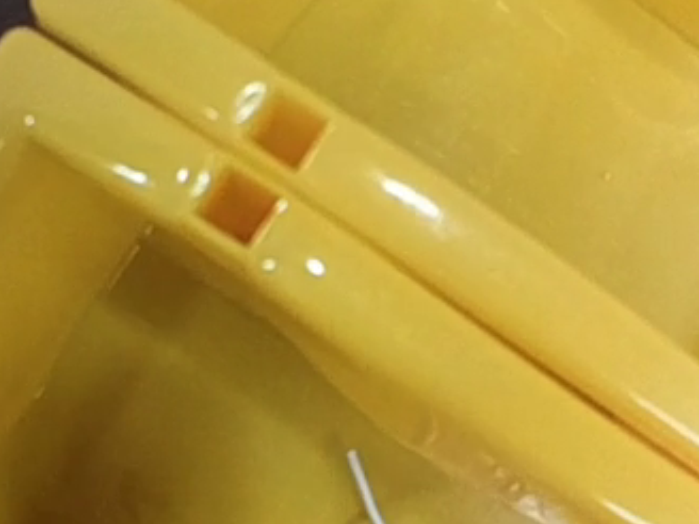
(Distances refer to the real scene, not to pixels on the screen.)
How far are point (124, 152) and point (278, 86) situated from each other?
0.018 metres

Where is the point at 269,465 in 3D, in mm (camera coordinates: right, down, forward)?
(-17, 42, 144)

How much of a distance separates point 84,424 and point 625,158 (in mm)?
137

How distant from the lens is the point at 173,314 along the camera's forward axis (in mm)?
145

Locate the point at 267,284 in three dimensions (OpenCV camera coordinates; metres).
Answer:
(-0.008, 0.002, 0.074)

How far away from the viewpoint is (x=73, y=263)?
0.373 feet

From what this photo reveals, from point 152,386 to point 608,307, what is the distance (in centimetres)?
9.8

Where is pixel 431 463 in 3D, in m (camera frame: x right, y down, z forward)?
(0.017, 0.043, 0.147)

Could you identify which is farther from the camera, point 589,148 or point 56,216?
point 589,148

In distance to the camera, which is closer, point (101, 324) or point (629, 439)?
point (629, 439)

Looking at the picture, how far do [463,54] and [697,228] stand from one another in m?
0.072

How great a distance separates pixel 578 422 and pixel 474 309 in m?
0.017

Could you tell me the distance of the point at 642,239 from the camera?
0.526ft

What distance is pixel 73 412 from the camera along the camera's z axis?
14.0 cm

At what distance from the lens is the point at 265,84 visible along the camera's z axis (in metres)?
0.074

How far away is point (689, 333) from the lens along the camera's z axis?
15.9 centimetres

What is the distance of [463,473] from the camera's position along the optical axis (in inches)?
5.83

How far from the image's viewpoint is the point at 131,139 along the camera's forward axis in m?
0.073

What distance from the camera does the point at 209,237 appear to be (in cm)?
7.3

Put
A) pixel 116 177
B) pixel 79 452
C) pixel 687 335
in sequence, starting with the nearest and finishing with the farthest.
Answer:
pixel 116 177 < pixel 79 452 < pixel 687 335

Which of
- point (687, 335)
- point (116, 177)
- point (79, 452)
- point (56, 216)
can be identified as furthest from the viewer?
point (687, 335)

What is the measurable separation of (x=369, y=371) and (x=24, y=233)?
4.8cm

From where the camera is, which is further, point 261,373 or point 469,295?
point 261,373
